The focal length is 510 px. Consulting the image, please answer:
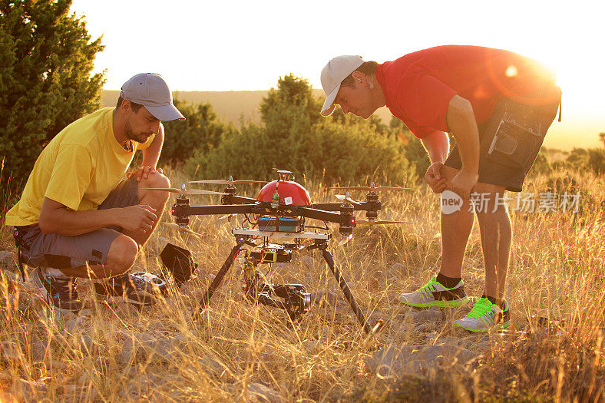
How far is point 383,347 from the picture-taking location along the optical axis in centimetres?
314

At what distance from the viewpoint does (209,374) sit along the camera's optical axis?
8.83 ft

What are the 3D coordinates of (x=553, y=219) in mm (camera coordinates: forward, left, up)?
(6132, -3001, -221)

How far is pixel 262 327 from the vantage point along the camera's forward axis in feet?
10.7

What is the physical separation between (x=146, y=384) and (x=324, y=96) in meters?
8.99

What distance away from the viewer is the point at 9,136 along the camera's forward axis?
19.0ft

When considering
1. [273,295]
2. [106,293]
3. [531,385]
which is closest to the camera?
[531,385]

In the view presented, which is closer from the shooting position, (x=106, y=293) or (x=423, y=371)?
(x=423, y=371)

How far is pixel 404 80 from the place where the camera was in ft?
10.6

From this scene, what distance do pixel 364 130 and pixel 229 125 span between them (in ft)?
15.8

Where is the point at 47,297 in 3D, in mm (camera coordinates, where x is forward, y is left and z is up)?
(3750, 1862, -702)

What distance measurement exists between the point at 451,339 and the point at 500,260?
26.0 inches

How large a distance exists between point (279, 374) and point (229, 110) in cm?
7139

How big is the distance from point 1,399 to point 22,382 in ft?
0.57

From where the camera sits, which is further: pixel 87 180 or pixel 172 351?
pixel 87 180

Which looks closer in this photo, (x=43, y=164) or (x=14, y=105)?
(x=43, y=164)

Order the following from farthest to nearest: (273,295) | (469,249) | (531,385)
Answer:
(469,249) → (273,295) → (531,385)

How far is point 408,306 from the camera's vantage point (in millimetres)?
4037

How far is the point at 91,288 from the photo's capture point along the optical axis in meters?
3.77

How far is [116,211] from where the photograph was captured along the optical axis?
352cm

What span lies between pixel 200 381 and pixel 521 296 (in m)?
2.47

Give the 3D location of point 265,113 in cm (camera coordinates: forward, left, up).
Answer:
(1014, 74, 175)

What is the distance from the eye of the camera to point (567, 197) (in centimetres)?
799
